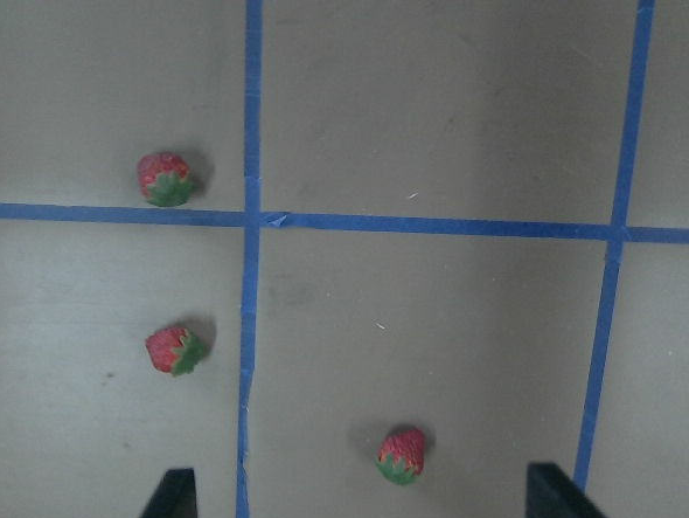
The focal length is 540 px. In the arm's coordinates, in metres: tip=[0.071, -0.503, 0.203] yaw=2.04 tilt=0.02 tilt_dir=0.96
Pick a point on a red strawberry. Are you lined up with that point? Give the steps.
Red strawberry: pixel (399, 461)
Spot straight below the gripper: (334, 330)
Gap right in the image ≈ 0.040 m
Gap up in the image ≈ -0.083 m
Image right, in the arm's axes = (cos(yaw), sin(yaw)) = (cos(2.04), sin(2.04)) = (-0.452, 0.892)
Image up, in the arm's axes = (-sin(yaw), cos(yaw)) = (-0.892, -0.452)
Move = gap right · image right + gap up · image up = 0.040 · (-0.452, 0.892) + (-0.083) · (-0.892, -0.452) = (0.056, 0.073) m
Goal = tip + move = (0.071, -0.503) + (0.056, 0.073) = (0.127, -0.430) m
Length of the move = √(0.056² + 0.073²) = 0.092 m
Lined up (within 0.02 m)? 0.092 ≥ 0.02, so no
